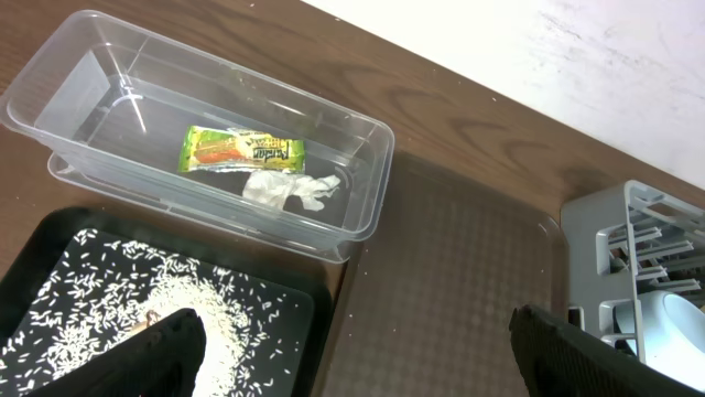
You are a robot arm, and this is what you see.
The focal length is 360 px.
In this picture, how far from the camera is the snack wrapper? Answer in a sentence.
=> It's roughly 40.9 centimeters from the lens.
From the image, estimate how long the snack wrapper really is. Tell me briefly.
=> 13.2 centimeters end to end.
